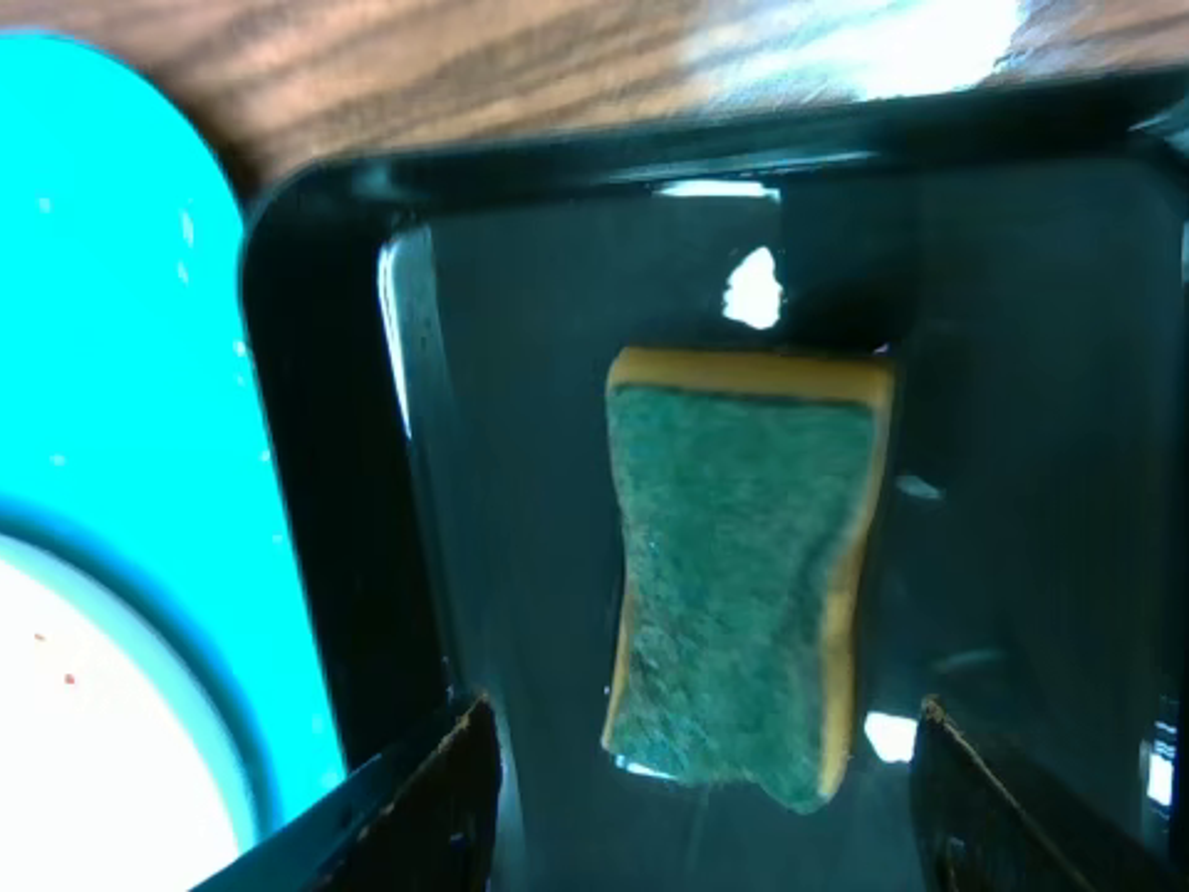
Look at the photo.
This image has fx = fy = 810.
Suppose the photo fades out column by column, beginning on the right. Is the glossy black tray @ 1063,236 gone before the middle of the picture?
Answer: Yes.
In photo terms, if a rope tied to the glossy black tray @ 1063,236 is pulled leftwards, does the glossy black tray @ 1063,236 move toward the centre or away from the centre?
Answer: Toward the centre.
